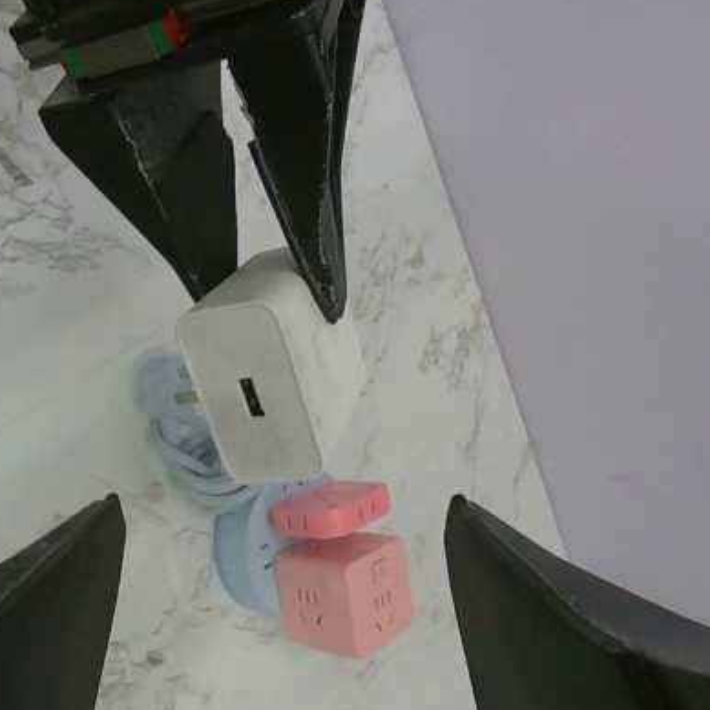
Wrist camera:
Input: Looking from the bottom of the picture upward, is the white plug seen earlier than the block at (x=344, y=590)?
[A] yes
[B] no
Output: [B] no
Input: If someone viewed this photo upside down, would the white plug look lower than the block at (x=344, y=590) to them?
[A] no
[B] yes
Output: [B] yes
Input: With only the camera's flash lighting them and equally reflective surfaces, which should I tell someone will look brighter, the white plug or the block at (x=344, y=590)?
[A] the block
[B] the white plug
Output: [B] the white plug
